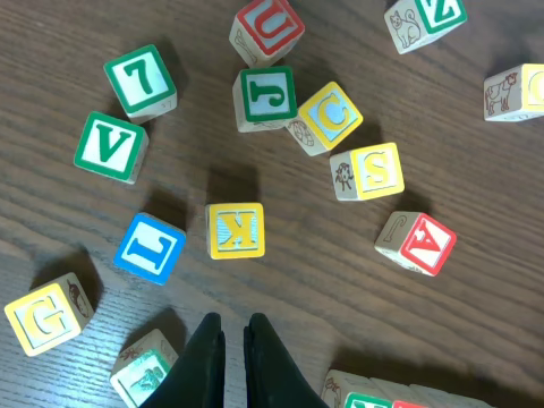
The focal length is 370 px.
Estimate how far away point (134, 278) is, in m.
0.225
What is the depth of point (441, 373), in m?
0.254
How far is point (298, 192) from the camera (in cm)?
23.9
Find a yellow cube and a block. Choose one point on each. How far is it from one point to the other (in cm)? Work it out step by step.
Yellow cube: at (235, 220), depth ≈ 20.2 cm
Block: at (49, 315), depth ≈ 18.9 cm
Difference across the image ≈ 10.8 cm
Depth difference = 20.2 - 18.9 = 1.3 cm
Distance = √(difference across the image² + depth difference²) = √(10.8² + 1.3²) = 10.9 cm
